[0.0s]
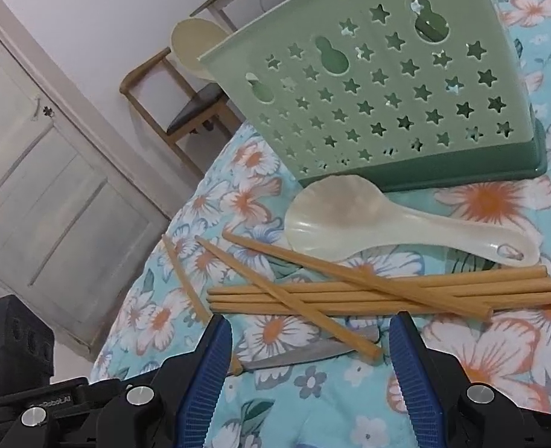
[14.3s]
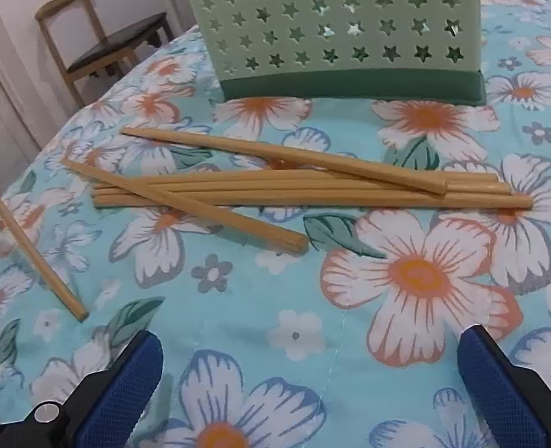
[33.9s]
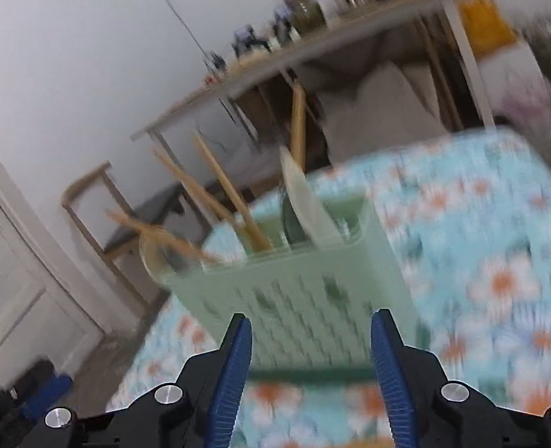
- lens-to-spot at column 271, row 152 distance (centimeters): 135.8
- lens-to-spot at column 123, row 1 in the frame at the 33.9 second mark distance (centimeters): 191.8
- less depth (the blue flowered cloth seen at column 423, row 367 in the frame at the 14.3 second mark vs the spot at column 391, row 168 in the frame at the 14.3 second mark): blue flowered cloth seen at column 423, row 367 in the frame at the 14.3 second mark
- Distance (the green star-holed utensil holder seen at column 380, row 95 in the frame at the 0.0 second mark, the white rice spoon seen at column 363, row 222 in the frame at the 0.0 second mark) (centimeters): 7.9
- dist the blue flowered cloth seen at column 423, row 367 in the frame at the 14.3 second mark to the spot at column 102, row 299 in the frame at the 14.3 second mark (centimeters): 13.6
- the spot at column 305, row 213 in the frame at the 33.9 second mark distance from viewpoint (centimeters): 21.7
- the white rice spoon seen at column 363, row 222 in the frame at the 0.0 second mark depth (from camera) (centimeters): 22.6
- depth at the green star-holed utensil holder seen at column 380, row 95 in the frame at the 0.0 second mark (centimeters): 18.9
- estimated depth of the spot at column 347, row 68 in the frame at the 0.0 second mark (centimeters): 18.6
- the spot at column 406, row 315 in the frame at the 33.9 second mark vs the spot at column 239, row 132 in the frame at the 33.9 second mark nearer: spot at column 406, row 315 in the frame at the 33.9 second mark
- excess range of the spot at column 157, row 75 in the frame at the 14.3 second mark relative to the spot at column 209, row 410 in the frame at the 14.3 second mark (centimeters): 20.2
